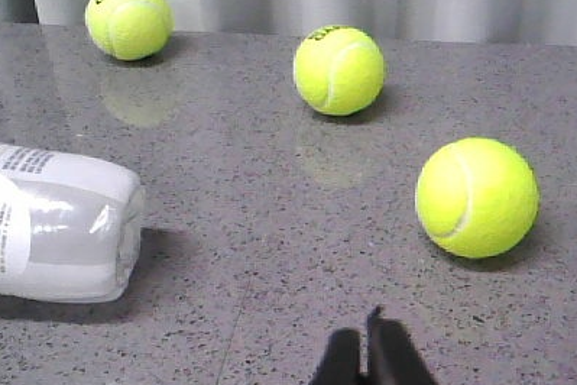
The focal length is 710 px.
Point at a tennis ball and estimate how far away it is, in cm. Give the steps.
Location: (477, 193)
Endpoints: (433, 154), (518, 239)
Size in pixels = √((518 − 433)² + (239 − 154)²) = 120 px
Actual size ≈ 6.4 cm
Distance from the camera = focal length × actual size / size in pixels = 710 × 6.4 / 120 = 37.9 cm
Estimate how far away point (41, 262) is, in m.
0.325
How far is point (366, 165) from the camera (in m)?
0.484
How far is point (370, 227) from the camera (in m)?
0.425
